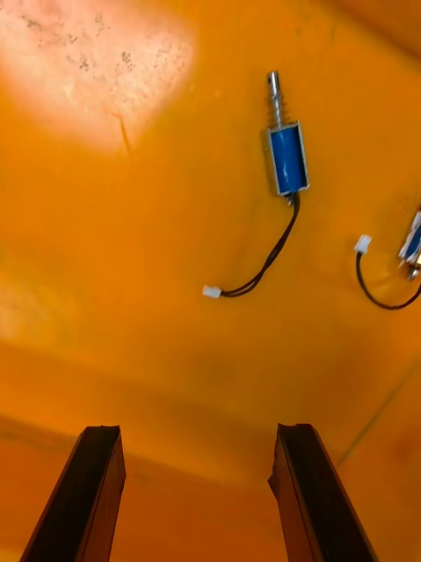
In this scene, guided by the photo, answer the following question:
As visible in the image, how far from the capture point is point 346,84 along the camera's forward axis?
15.7 centimetres

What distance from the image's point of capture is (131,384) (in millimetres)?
205

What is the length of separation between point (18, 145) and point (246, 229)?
115 millimetres

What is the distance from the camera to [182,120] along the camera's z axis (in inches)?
6.17

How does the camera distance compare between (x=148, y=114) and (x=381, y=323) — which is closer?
(x=148, y=114)

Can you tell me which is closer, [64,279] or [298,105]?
[298,105]

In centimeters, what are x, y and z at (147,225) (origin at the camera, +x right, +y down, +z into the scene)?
(-3.2, -2.8, 17.2)

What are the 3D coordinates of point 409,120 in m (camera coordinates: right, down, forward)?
(0.095, -0.077, 0.165)

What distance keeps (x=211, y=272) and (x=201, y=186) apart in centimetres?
4.5

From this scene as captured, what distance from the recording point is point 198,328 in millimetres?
195

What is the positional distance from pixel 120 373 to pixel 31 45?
16.8 cm

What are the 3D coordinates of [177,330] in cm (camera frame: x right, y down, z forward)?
(-1.9, 2.8, 19.5)

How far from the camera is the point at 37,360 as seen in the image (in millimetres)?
195

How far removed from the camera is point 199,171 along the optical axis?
165mm

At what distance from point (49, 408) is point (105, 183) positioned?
140 millimetres

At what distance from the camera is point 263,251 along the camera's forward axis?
182 millimetres

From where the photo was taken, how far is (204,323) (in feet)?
0.637

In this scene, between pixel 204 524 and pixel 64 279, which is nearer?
pixel 64 279

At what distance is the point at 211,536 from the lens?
0.682ft

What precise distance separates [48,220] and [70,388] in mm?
100

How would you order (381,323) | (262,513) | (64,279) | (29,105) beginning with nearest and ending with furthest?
(29,105)
(64,279)
(381,323)
(262,513)

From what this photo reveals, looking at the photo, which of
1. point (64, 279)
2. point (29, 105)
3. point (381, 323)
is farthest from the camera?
point (381, 323)

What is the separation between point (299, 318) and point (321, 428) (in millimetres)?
84
